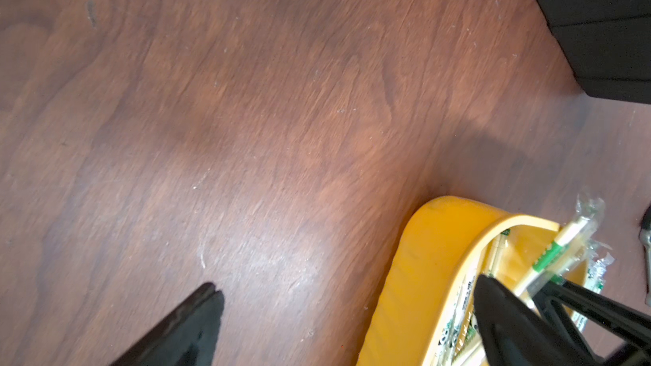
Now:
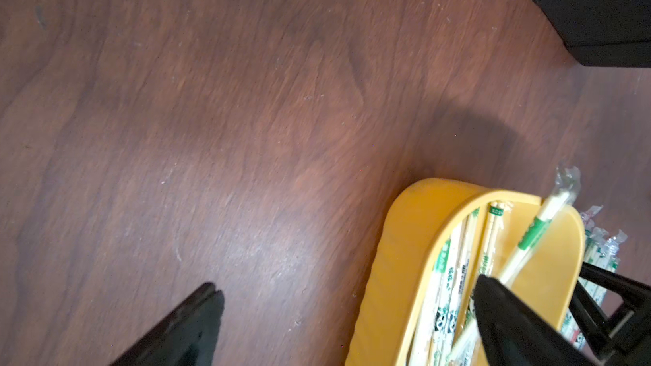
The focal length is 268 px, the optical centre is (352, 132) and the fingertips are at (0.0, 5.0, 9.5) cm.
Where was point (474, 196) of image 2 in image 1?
[501, 218]
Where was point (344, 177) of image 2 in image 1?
[367, 190]
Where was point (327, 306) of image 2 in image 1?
[339, 317]
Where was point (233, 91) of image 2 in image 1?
[272, 100]
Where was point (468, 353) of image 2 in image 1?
out of view
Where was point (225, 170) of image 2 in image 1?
[256, 178]
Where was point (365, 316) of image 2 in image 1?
[378, 329]
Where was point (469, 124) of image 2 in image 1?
[484, 145]
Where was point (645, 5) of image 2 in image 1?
out of view
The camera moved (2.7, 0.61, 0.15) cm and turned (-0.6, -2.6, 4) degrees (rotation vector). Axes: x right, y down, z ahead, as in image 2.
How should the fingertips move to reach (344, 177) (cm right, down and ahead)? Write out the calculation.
In image 1: (367, 190)
Lens distortion: small
Without the rotation = (367, 190) rotated by (0.6, 2.6, -4) degrees = (383, 186)
Disparity in x = 383 - 344 = 39 px
Pixels from centre = 383 - 352 = 31 px
Depth = (focal length · move right - pixels from centre · move ahead) / disparity = (268 · 2.7 - 31 · 0.15) / 39 = (723.6 - 4.65) / 39 = 718.95 / 39 = 18.4 cm
Right of the camera ≈ -0.6 cm
Down from the camera ≈ 2.9 cm
From the fingertips = (right, down, depth) - fingertips = (-0.6, 2.9, 18.4) - (0.0, 5.0, 9.5) = (-0.6, -2.1, 8.9) cm
Between the fingers? no
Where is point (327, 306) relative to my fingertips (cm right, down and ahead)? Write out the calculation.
In image 1: (339, 317)
Lens distortion: small
Without the rotation = (339, 317) rotated by (0.6, 2.6, -4) degrees = (364, 313)
Disparity in x = 364 - 327 = 37 px
Pixels from centre = 364 - 352 = 12 px
Depth = (focal length · move right - pixels from centre · move ahead) / disparity = (268 · 2.7 - 12 · 0.15) / 37 = (723.6 - 1.8) / 37 = 721.8 / 37 = 19.5 cm
Right of the camera ≈ -1.8 cm
Down from the camera ≈ 11.8 cm
From the fingertips = (right, down, depth) - fingertips = (-1.8, 11.8, 19.5) - (0.0, 5.0, 9.5) = (-1.8, 6.8, 10.0) cm
Between the fingers? no
